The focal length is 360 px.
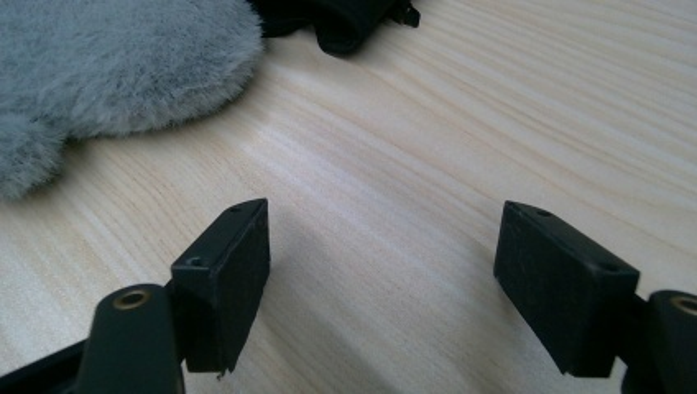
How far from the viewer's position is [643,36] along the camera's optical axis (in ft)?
0.532

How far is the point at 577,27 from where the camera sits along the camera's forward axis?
16.6 cm

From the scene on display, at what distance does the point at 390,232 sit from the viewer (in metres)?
0.114

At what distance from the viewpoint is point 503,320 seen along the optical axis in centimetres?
10.1

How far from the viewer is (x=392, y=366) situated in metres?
0.095

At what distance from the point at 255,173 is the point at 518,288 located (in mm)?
89

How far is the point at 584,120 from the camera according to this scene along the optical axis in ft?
0.453

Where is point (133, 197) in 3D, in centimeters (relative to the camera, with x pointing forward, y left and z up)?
(12.0, 7.2, 0.0)

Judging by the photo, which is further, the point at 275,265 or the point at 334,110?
the point at 334,110

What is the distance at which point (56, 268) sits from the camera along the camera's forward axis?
0.354ft

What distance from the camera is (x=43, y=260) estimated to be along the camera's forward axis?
0.109 metres

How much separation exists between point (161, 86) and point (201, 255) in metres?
0.085

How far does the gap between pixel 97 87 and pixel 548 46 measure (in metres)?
0.181

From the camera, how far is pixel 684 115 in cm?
13.9

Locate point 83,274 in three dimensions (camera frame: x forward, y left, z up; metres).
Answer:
(0.107, 0.080, -0.024)

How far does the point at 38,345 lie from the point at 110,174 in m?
0.056

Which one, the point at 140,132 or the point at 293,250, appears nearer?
the point at 293,250

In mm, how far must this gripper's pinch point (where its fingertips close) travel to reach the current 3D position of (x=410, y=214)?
13

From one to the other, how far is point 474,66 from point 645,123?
69mm

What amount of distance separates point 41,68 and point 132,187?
0.156 feet

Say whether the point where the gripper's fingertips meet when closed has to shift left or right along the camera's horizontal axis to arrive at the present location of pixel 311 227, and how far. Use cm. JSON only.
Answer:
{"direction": "left", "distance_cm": 2.1}

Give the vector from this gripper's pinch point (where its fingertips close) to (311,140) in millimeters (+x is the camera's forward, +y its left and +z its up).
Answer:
(20, 22, 27)

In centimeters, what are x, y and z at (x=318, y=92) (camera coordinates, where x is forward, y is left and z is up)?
(14.5, 1.2, 4.2)

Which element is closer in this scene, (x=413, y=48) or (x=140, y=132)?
(x=140, y=132)

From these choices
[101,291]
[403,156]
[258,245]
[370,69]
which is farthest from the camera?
[370,69]

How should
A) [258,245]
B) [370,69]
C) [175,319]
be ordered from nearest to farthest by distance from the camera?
[175,319] < [258,245] < [370,69]

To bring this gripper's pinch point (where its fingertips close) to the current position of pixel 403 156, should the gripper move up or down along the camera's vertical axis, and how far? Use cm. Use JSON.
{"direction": "up", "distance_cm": 2.1}
